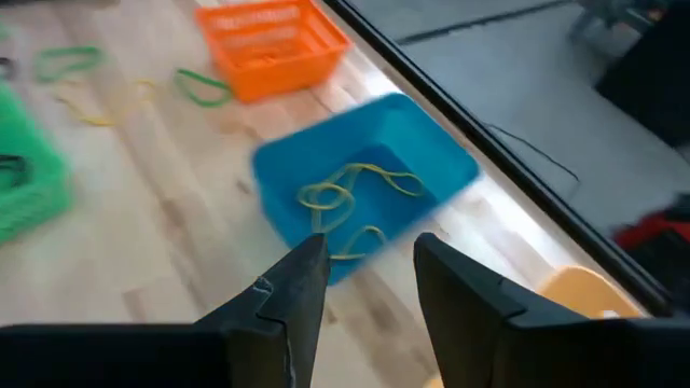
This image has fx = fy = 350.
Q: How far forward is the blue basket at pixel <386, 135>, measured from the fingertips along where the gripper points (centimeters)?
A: 29.9 cm.
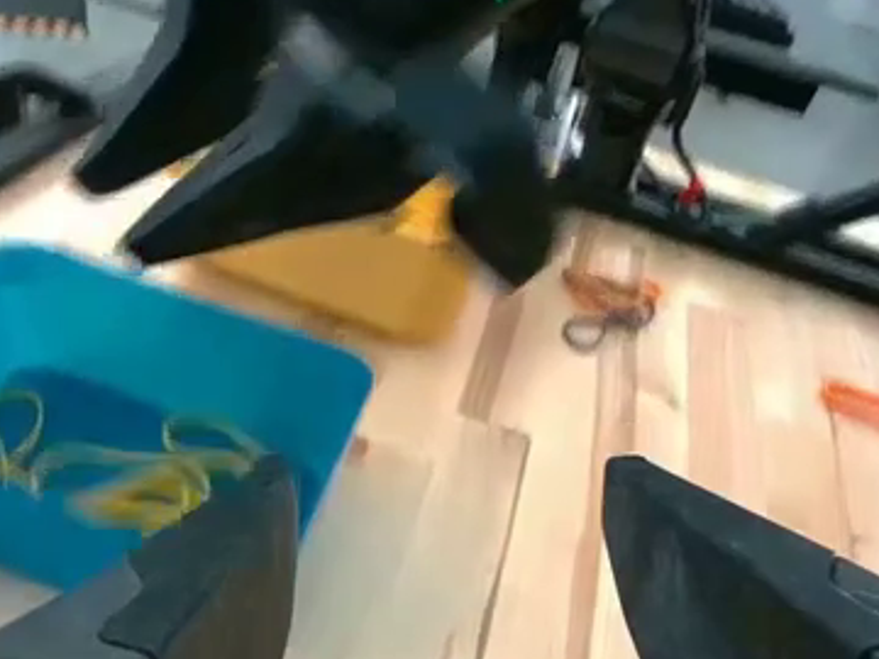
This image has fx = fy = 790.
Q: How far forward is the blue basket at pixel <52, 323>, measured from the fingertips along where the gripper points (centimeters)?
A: 26.3 cm.
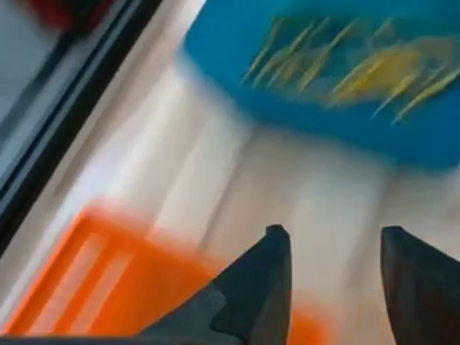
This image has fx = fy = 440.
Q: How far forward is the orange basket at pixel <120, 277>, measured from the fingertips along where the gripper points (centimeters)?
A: 13.6 cm.
